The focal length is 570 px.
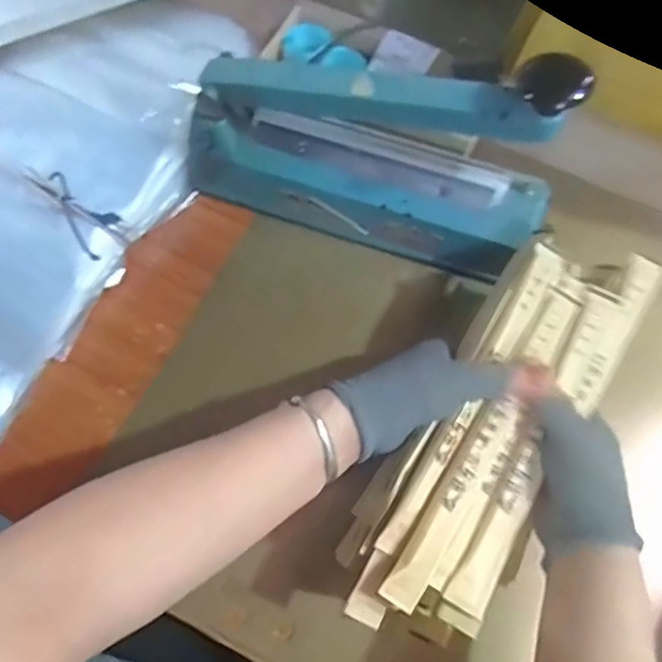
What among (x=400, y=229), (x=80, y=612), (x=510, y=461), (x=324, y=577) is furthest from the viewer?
(x=400, y=229)

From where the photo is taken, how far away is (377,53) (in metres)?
0.51

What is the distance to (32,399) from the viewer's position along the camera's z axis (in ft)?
1.52

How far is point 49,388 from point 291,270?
0.26 metres

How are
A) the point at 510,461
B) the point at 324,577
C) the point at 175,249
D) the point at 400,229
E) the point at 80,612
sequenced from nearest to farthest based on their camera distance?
the point at 80,612 < the point at 510,461 < the point at 324,577 < the point at 400,229 < the point at 175,249

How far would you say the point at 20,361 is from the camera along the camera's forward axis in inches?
18.08

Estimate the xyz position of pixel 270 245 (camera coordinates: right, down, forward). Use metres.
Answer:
(-0.062, -0.088, 0.591)

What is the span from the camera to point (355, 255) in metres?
0.63

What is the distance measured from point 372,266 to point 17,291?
34.9cm

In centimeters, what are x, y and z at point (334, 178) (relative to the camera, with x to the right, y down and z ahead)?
(0.3, -12.6, 47.3)

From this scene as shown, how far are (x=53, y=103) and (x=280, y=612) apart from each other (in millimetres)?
462

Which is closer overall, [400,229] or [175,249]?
[400,229]

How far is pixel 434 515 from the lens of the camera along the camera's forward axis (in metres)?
0.35

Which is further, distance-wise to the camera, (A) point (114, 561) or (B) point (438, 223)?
(B) point (438, 223)

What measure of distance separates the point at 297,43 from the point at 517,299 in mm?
315

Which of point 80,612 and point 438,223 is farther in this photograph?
point 438,223

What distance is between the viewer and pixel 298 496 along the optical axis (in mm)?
342

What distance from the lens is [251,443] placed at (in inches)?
12.84

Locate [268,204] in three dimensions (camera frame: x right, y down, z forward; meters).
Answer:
(-0.056, -0.113, 0.512)

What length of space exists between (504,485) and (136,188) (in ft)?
1.22

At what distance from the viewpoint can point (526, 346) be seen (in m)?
0.39

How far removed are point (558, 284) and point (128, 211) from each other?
0.35m

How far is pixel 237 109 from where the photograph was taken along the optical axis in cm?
45.6
